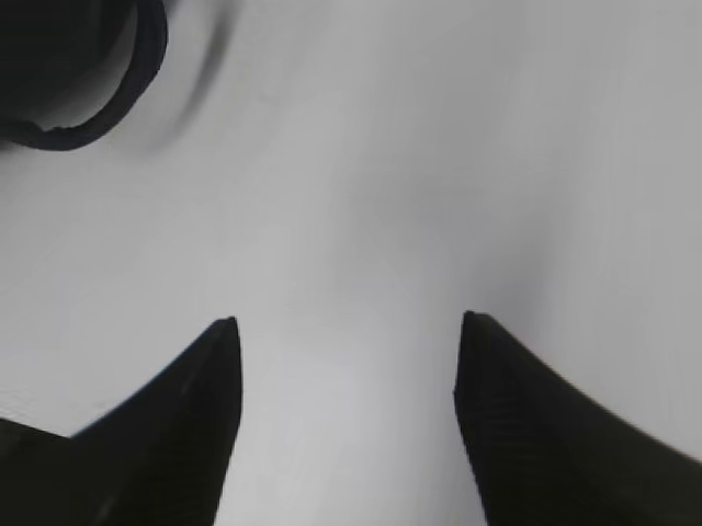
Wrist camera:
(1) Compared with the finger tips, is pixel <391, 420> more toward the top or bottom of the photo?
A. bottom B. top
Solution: A. bottom
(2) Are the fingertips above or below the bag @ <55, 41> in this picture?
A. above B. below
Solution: B. below
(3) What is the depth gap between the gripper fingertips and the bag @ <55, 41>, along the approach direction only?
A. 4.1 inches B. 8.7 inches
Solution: B. 8.7 inches
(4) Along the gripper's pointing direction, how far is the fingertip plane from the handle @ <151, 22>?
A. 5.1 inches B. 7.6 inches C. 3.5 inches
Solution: B. 7.6 inches
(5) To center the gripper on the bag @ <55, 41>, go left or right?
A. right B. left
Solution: B. left
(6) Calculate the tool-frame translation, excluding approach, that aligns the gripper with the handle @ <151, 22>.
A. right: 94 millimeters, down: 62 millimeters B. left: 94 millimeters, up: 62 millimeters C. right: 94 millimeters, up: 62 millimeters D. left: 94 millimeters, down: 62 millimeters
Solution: B. left: 94 millimeters, up: 62 millimeters
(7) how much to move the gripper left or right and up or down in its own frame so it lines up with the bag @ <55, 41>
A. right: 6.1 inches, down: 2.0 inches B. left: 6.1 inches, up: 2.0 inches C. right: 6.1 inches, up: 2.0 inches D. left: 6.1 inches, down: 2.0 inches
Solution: B. left: 6.1 inches, up: 2.0 inches
